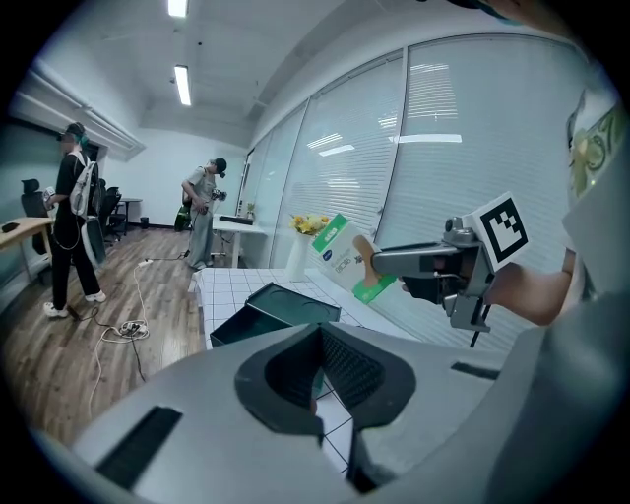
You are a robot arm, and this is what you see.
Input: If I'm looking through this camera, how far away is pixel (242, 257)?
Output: 2.71m
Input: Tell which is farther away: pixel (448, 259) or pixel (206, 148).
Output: pixel (206, 148)
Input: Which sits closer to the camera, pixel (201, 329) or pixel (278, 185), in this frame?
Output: pixel (201, 329)
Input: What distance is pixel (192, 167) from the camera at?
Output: 2.82m
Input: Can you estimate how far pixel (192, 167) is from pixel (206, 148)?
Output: 0.63m
